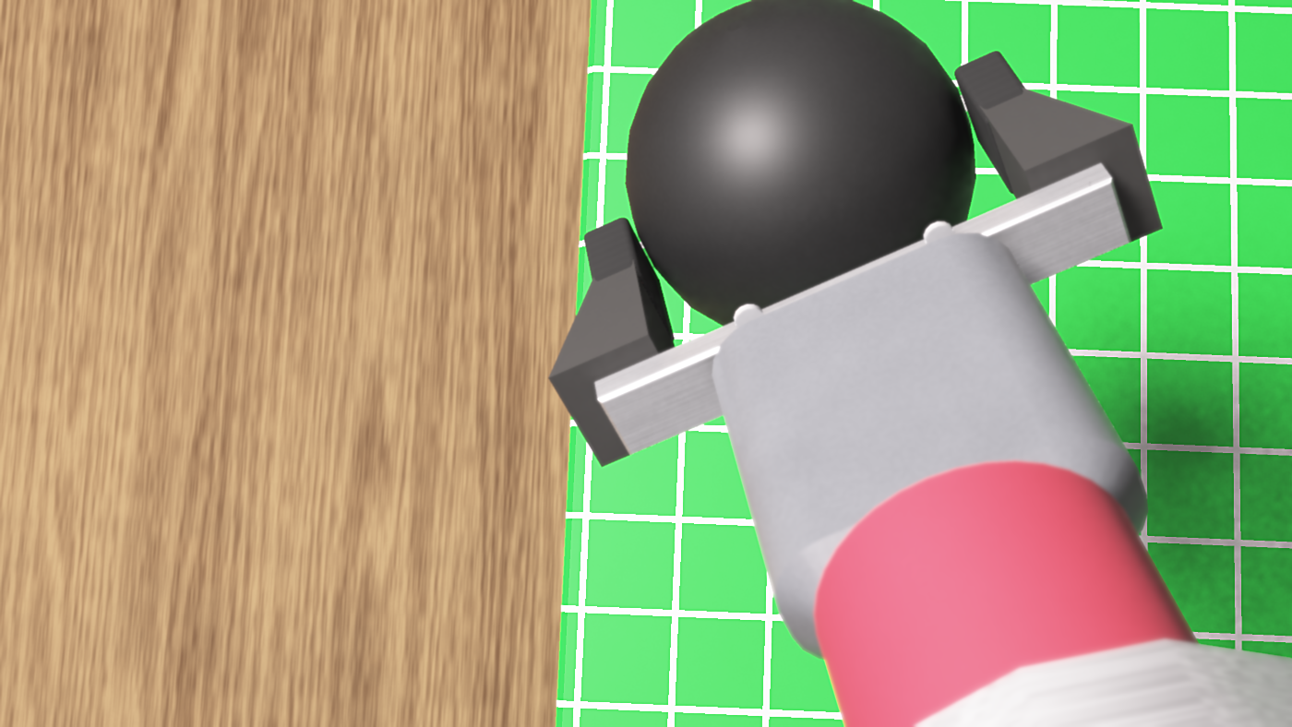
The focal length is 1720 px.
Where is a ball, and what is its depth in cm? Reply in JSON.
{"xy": [793, 151], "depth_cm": 29.9}
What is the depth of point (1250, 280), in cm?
53.8
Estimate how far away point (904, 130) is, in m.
0.30
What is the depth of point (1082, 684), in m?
0.17
